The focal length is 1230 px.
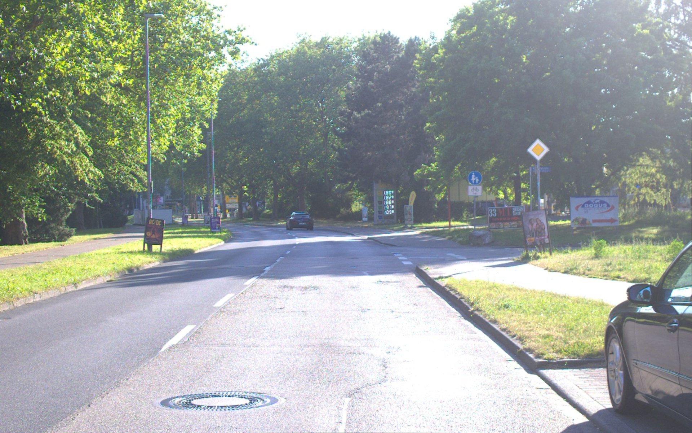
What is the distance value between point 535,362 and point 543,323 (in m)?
3.03

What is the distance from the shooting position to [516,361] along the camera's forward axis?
41.6ft

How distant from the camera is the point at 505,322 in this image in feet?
51.1

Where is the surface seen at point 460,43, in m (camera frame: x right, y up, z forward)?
(5.39, 7.69, 56.79)

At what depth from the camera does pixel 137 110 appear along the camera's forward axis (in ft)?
180

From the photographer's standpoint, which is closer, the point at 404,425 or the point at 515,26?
the point at 404,425

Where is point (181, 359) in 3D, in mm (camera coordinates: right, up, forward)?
(-1672, -1509, 12753)

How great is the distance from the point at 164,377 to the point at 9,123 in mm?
34516

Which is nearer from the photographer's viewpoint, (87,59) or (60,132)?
(87,59)

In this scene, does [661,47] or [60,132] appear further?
[661,47]

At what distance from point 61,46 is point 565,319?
23086 mm

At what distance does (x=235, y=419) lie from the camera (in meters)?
9.17

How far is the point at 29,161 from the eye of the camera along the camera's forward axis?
4917 cm

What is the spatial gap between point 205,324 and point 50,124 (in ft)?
97.8

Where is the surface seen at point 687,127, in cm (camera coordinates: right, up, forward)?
(1494, 366, 5369)

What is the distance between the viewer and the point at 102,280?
28453 mm

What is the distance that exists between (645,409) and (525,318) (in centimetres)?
732

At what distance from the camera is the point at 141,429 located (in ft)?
28.8

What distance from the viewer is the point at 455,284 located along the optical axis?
933 inches

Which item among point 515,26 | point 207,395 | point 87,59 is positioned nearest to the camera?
point 207,395

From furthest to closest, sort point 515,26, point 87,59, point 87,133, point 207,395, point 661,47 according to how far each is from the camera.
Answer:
1. point 661,47
2. point 515,26
3. point 87,133
4. point 87,59
5. point 207,395

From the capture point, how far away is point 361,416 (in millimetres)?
9285

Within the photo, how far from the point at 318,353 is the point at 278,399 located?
312 centimetres
